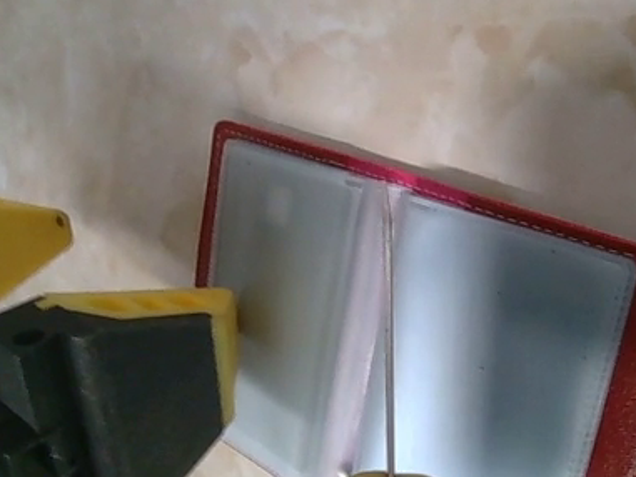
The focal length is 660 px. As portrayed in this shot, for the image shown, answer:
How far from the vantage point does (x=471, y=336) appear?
0.148 m

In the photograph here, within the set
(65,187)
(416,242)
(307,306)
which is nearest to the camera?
(416,242)

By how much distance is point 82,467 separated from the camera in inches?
6.05

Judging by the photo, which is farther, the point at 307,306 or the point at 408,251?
the point at 307,306

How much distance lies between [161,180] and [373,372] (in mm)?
125

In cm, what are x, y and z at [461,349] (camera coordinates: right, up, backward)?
(3.4, -2.6, -15.0)

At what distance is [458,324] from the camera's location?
0.151 metres

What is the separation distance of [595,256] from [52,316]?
118 mm

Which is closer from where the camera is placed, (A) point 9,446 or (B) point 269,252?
(A) point 9,446

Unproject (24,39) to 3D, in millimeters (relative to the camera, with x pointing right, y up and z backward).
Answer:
(-145, 99, -345)

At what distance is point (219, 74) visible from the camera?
22.8 cm

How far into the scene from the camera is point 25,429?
5.77 inches

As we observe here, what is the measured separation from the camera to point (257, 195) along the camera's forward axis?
7.84 inches

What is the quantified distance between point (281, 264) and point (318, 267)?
0.050 ft

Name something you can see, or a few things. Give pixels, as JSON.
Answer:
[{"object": "thin black credit card", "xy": [388, 354]}]

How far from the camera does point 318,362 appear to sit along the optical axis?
0.603ft

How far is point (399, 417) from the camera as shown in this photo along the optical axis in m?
0.165

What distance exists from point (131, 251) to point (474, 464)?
17.6 cm
